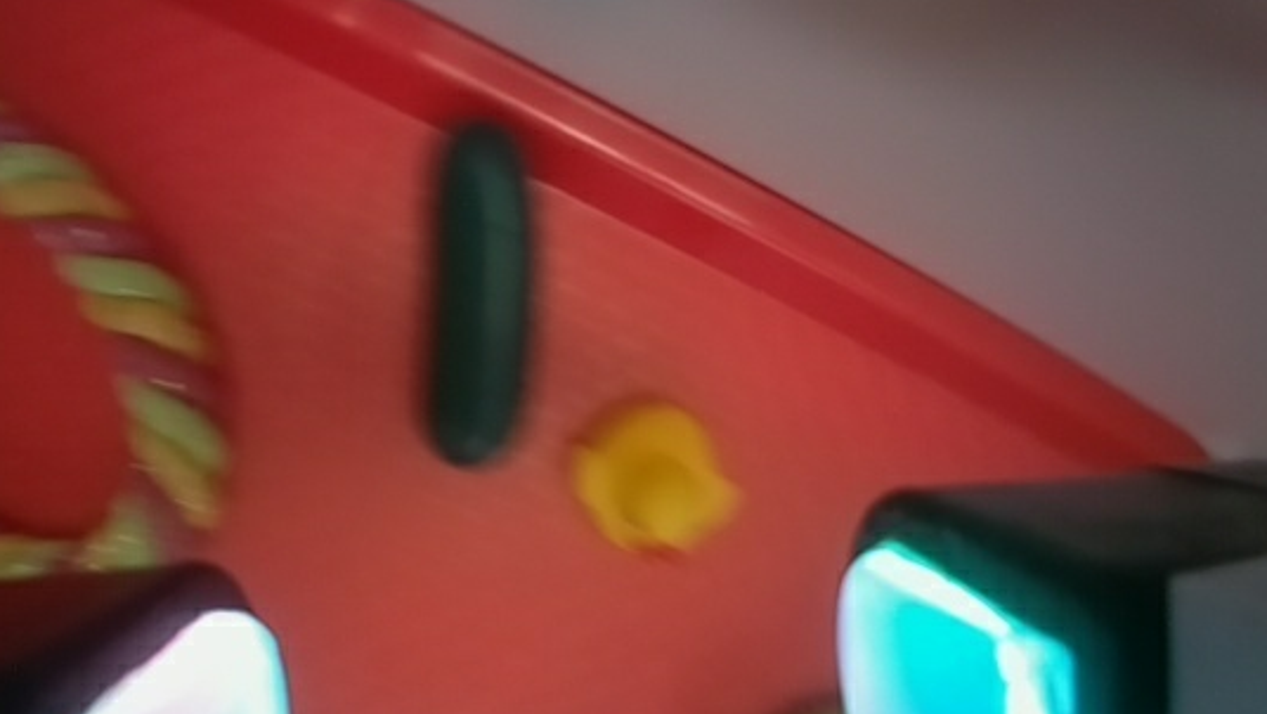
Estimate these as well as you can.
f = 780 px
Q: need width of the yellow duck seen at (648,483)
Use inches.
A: Maybe 1.3 inches.
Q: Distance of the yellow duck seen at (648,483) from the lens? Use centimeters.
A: Its depth is about 18.4 centimeters.
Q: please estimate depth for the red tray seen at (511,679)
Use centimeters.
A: 18.9 centimeters, roughly.
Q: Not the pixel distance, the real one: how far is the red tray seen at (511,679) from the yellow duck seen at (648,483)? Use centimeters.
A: 5.9 centimeters
